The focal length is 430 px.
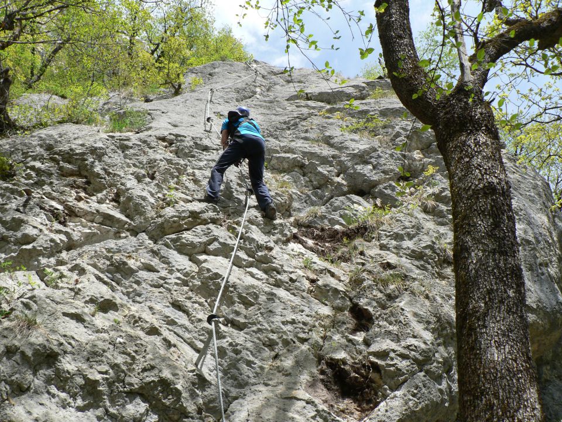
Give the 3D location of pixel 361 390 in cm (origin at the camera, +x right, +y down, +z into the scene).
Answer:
(84, 187, 454)

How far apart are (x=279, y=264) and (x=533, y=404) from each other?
3565 millimetres

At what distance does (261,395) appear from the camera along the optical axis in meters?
4.21

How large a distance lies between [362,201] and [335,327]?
9.65 feet

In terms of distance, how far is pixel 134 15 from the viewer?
56.6 ft

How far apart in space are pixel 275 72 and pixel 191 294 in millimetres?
9936

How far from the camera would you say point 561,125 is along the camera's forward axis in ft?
37.5

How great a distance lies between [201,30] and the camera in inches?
854

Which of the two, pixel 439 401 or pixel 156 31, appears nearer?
pixel 439 401

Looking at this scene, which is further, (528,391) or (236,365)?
(236,365)

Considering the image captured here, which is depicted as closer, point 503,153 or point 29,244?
point 29,244

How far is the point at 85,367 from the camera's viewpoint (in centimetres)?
372

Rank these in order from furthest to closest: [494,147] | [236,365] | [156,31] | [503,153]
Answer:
[156,31]
[503,153]
[236,365]
[494,147]

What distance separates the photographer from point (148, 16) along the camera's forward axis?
16016mm

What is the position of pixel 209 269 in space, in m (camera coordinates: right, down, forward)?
(-0.87, 0.71, 5.28)

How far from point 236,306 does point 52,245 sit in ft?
7.35

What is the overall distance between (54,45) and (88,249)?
477 inches

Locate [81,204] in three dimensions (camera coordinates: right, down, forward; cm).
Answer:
(-263, -9, 573)

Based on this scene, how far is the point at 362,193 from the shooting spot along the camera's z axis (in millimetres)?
7832

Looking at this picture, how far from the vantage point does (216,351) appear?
3.98 m

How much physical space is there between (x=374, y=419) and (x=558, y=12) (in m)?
4.97

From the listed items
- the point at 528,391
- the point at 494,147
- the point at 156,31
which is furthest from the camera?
the point at 156,31

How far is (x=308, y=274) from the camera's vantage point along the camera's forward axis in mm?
5867
